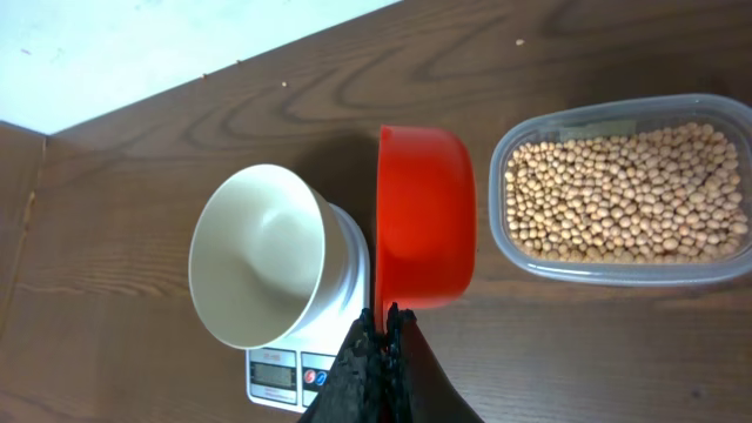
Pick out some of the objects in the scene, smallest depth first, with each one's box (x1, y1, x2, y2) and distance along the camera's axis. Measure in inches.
1. clear plastic container: [489, 94, 752, 286], 9.1 in
2. white digital kitchen scale: [246, 204, 370, 412], 15.7 in
3. white bowl: [189, 164, 348, 349], 16.5 in

